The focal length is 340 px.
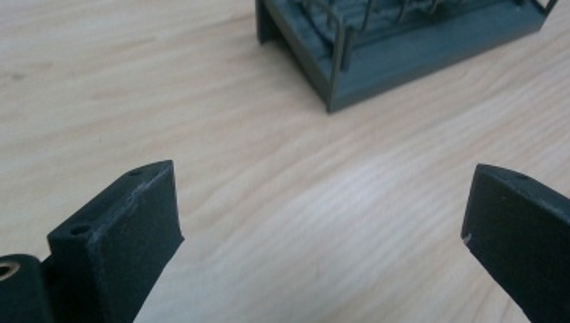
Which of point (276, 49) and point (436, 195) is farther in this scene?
point (276, 49)

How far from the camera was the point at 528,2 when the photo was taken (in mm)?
290

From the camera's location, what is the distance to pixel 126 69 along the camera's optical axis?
243 mm

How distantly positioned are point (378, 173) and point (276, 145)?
0.196ft

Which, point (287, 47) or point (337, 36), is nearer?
point (337, 36)

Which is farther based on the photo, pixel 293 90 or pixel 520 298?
pixel 293 90

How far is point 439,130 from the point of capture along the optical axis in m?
0.211

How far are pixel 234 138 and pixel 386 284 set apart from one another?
0.114m

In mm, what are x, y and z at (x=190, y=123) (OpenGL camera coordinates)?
(-58, 23, -210)

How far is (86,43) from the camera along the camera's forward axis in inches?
10.34

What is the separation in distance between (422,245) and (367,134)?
0.245 ft

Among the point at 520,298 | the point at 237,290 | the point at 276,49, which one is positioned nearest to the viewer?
the point at 520,298

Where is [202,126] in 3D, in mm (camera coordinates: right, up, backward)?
(-50, 21, -208)

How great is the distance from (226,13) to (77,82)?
0.136 meters

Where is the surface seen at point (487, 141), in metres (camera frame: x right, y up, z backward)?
(0.125, 0.012, -0.207)

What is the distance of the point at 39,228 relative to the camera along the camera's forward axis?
160mm

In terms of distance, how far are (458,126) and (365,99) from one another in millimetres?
61

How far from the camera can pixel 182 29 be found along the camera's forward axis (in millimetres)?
281

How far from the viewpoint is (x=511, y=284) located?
0.078 m

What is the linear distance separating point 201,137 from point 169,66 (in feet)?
0.253

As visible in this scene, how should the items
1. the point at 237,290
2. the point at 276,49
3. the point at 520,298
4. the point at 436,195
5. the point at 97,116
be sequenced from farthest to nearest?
1. the point at 276,49
2. the point at 97,116
3. the point at 436,195
4. the point at 237,290
5. the point at 520,298

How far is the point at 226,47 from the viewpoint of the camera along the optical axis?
26.5 centimetres

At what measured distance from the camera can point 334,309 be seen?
14.1 cm
